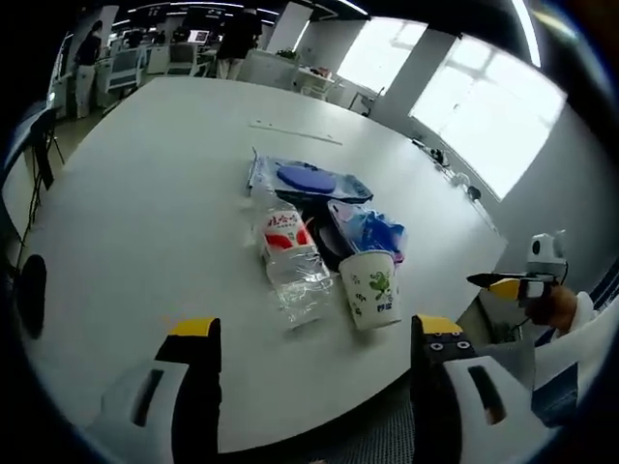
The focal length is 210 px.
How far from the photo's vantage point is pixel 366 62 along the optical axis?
292.5 cm

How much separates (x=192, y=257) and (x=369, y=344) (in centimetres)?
22.8

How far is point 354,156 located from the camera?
57.4 cm

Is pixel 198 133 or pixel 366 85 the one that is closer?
pixel 198 133

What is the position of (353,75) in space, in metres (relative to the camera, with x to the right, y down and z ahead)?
(0.779, -3.163, 3.264)

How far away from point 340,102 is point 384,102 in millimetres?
1096

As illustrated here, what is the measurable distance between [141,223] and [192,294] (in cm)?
11.7

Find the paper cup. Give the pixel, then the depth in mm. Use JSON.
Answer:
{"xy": [371, 287], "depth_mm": 206}

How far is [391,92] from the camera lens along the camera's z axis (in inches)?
99.06

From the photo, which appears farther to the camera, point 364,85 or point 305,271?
point 364,85

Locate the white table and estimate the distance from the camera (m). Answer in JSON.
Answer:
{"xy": [145, 193], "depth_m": 0.209}

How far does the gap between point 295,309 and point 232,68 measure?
9.117ft

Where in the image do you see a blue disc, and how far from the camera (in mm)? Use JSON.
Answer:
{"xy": [309, 180], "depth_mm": 346}

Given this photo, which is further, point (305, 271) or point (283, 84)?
point (283, 84)

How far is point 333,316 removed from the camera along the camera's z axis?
0.722ft

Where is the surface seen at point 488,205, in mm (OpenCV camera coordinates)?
(2003, -283, 1712)

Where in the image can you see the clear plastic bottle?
[290, 256]

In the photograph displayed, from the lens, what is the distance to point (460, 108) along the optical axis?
1764 millimetres

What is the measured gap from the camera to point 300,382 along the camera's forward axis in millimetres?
156

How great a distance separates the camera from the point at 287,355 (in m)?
0.171

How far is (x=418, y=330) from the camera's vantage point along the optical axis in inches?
3.30
